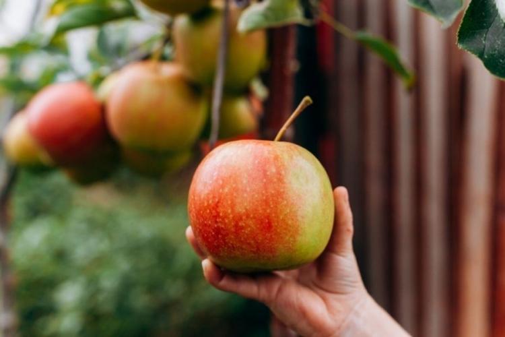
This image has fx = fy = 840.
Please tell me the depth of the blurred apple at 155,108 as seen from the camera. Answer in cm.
It's about 70.4cm away.
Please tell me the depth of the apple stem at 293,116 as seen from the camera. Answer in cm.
It's about 52.0cm away.
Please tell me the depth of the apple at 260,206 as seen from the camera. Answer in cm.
It's about 48.7cm away.
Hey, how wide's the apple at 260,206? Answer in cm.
8.6cm, roughly.
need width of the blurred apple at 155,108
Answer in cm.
My estimate is 8.3cm.
